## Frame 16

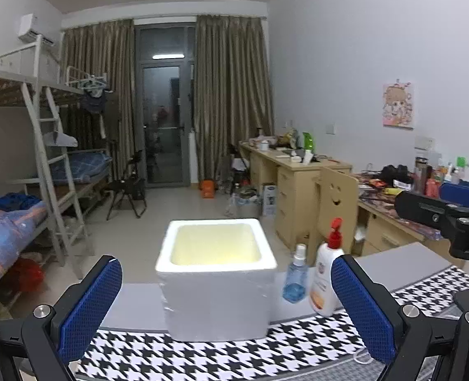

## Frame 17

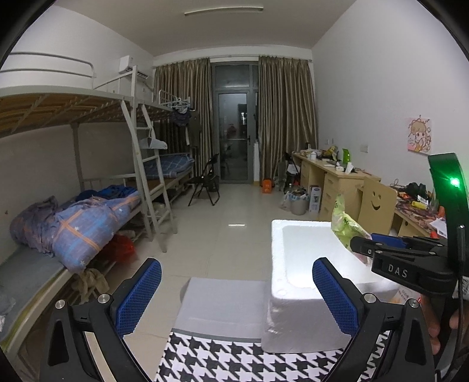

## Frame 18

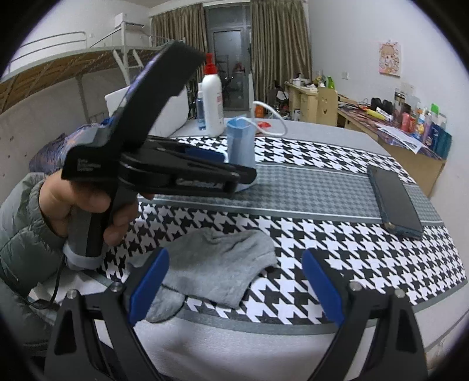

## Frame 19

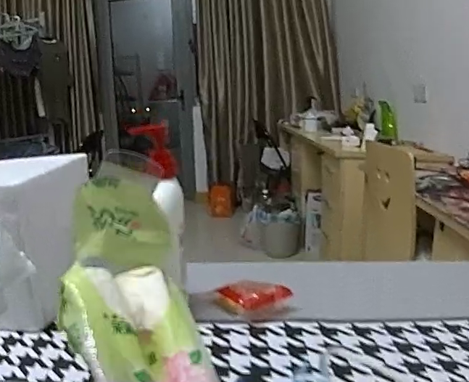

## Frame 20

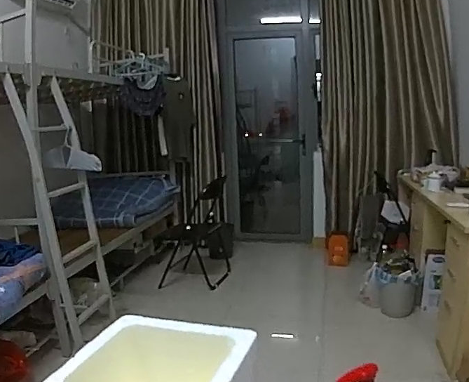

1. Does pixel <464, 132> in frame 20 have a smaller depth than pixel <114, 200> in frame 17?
no
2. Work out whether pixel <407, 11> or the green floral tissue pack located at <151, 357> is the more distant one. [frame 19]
pixel <407, 11>
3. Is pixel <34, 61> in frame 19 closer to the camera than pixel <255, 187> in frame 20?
yes
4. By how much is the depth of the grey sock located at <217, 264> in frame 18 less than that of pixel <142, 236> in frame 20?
3.28 m
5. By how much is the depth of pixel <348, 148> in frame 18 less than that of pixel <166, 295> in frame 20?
2.51 m
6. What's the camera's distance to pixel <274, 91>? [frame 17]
3.18 m
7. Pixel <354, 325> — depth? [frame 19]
0.43 m
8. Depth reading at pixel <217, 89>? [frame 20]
3.84 m
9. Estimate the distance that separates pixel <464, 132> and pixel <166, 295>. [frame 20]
2.68 m
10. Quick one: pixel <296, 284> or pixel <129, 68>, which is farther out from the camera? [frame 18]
pixel <129, 68>
